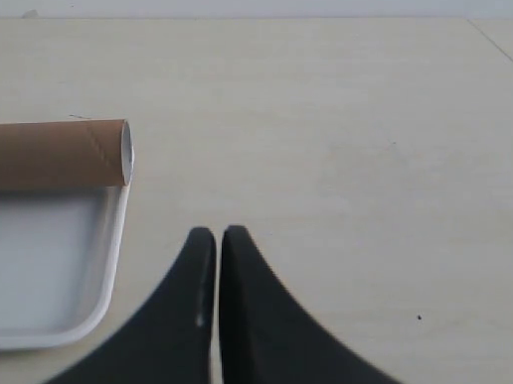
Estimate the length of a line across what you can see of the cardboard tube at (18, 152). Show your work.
Physical size ≈ 4.8 cm
Edges: (17, 124), (20, 191)
Size in the image = √((20 - 17)² + (191 - 124)²) = 67 px
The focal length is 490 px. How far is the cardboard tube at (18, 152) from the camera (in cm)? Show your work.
Depth = focal length × physical size / size in the image = 490 × 4.8 / 67 = 35.1 cm
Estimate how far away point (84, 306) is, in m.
0.31
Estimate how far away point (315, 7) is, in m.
0.66
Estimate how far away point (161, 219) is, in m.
0.36
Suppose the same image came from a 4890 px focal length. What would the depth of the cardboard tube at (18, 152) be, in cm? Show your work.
Depth = focal length × physical size / size in the image = 4890 × 4.8 / 67 = 350.3 cm
